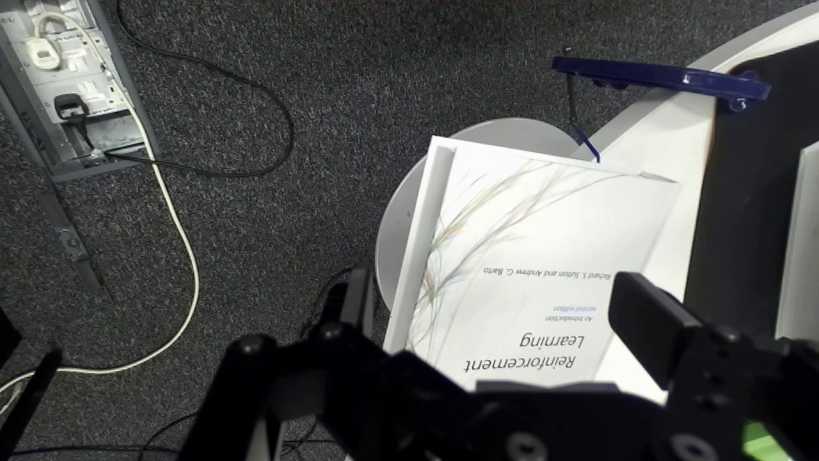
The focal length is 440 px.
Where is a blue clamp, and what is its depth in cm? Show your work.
Location: (652, 74)
Edges: (552, 68), (766, 97)
Size in the image = sqrt((766 - 552)^2 + (97 - 68)^2) = 216 px
Actual size ≈ 16.9 cm
Depth = focal length * actual size / size in the image = 440 * 16.9 / 216 = 34.4 cm
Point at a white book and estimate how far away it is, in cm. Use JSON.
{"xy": [537, 237], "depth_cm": 28.5}
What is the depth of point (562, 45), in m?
1.08
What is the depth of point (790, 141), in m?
0.38
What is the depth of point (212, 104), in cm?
88.8
